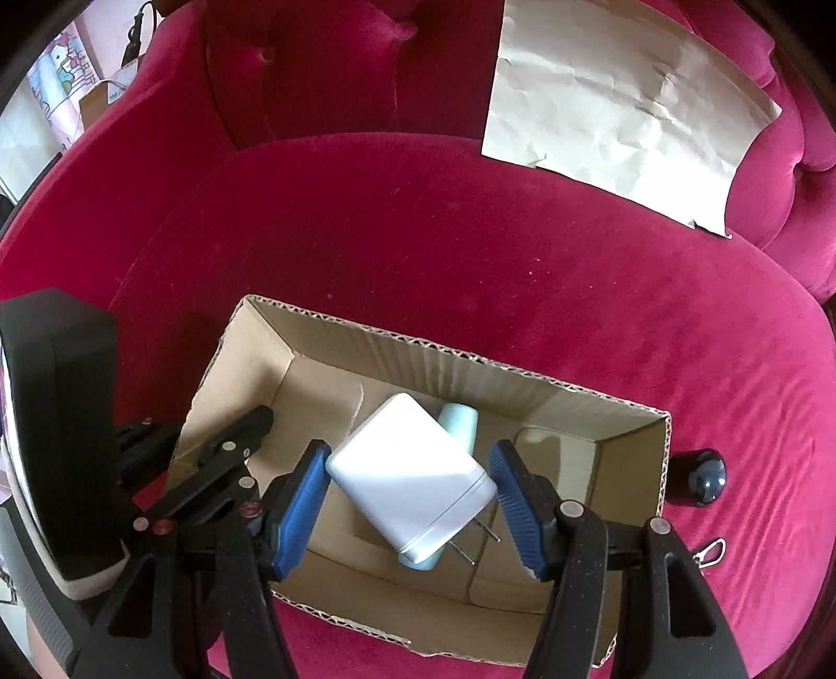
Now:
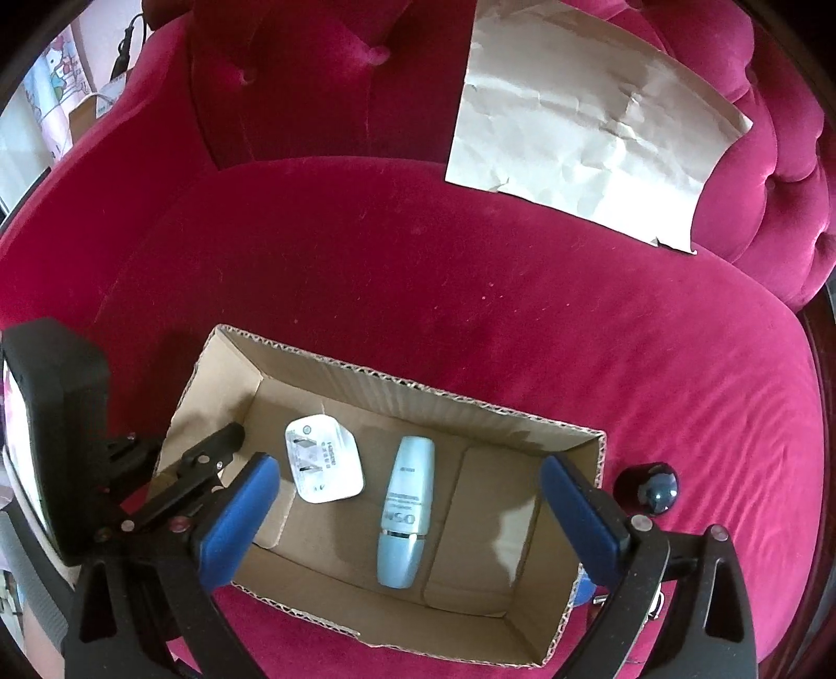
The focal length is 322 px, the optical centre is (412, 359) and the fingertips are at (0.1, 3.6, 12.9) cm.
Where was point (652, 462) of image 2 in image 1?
[698, 449]
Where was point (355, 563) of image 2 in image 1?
[391, 557]
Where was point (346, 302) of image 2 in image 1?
[381, 281]
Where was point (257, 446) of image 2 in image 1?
[289, 431]
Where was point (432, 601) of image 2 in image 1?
[477, 599]
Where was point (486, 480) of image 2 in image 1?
[539, 466]
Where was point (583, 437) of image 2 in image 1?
[650, 417]
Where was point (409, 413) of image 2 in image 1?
[462, 393]
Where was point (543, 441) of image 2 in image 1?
[604, 422]
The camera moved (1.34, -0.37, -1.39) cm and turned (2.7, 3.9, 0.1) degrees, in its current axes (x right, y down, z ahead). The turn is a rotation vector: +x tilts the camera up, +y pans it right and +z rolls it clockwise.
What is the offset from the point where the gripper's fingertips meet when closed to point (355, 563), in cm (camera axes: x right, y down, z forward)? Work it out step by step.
In image 1: (391, 557)
Lens distortion: too large to triangulate
Depth by eye ~ 17.0 cm
Right of the camera ~ -3.6 cm
Down from the camera ~ 12.9 cm
From the fingertips = (right, down, depth) - fingertips = (-3.6, 12.9, 17.0) - (0.1, 3.6, 12.9) = (-3.7, 9.3, 4.1) cm
Between the fingers? no
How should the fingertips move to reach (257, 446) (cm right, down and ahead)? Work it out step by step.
In image 1: (289, 431)
Lens distortion: too large to triangulate
Depth by eye ~ 19.6 cm
Right of the camera ~ -10.6 cm
Down from the camera ~ 6.0 cm
From the fingertips = (right, down, depth) - fingertips = (-10.6, 6.0, 19.6) - (0.1, 3.6, 12.9) = (-10.7, 2.4, 6.7) cm
Between the fingers? no
